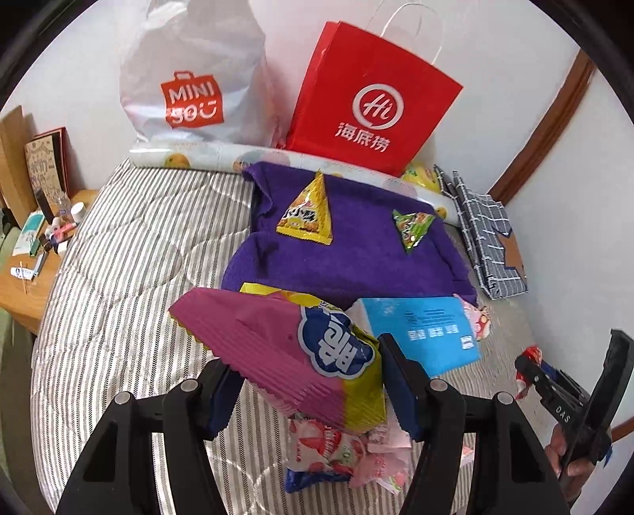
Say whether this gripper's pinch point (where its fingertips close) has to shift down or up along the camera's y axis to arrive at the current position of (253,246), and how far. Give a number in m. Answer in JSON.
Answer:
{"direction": "up", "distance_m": 0.063}

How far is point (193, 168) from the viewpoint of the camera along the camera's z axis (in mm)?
310

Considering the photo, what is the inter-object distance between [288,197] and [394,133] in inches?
8.81

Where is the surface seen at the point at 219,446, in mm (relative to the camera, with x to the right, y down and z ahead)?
(-79, 144, 157)

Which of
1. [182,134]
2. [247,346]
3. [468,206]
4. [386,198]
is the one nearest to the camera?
[247,346]

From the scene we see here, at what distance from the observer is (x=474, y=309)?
11.09 inches

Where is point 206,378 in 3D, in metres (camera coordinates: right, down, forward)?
(-0.038, 0.037, 0.076)

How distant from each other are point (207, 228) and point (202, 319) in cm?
23.2

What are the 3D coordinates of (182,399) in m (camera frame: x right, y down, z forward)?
(-0.042, 0.040, 0.063)

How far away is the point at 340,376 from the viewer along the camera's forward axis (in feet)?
0.29

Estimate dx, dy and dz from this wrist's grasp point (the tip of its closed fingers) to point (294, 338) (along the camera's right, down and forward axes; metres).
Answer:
(-0.007, -0.012, -0.044)

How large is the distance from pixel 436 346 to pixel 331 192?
0.894 feet

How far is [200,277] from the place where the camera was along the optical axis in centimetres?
23.9

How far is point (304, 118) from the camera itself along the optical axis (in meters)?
0.34

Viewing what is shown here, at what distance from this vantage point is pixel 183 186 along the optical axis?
299mm

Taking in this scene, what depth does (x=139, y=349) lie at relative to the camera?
0.18 meters

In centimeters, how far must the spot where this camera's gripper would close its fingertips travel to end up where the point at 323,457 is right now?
10.3

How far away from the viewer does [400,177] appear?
45.4 centimetres

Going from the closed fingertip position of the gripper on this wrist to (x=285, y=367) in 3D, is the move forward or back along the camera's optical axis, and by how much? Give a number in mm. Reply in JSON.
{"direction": "back", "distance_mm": 49}

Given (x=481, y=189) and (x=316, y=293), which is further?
(x=481, y=189)

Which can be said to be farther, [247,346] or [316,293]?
[316,293]

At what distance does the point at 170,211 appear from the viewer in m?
0.27

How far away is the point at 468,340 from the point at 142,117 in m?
0.54

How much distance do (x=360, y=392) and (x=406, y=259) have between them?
0.981 feet

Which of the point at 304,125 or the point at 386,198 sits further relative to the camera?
the point at 386,198

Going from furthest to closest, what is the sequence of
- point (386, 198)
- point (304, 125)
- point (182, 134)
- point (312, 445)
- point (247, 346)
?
point (386, 198) → point (304, 125) → point (182, 134) → point (312, 445) → point (247, 346)

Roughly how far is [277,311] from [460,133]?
667 mm
